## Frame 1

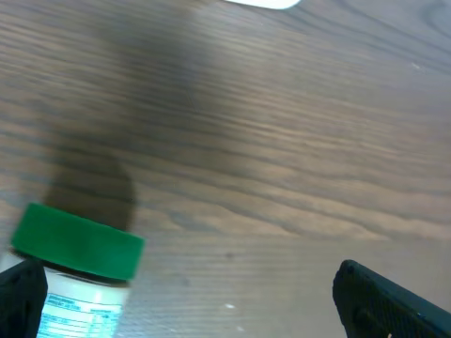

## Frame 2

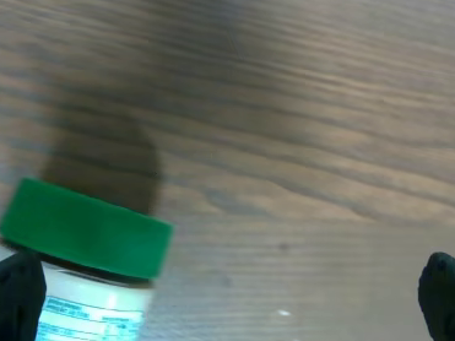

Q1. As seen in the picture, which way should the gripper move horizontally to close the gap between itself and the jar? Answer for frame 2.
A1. left

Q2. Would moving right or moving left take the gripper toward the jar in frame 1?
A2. left

